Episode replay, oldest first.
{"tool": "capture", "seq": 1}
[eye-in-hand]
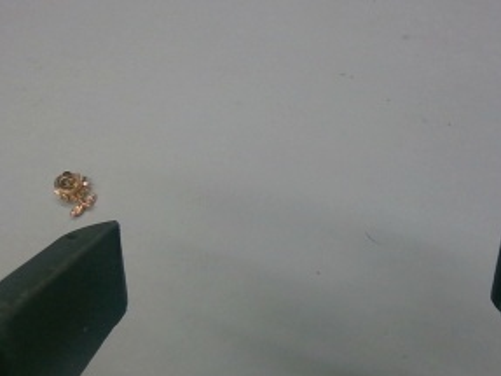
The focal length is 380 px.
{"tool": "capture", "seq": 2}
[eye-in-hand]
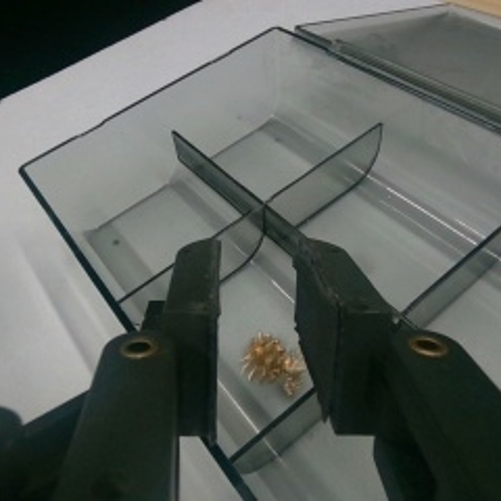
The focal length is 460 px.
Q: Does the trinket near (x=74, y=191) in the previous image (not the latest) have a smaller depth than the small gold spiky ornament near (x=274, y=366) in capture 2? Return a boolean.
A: False
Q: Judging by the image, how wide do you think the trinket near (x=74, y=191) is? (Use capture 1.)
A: About 1.5 centimeters.
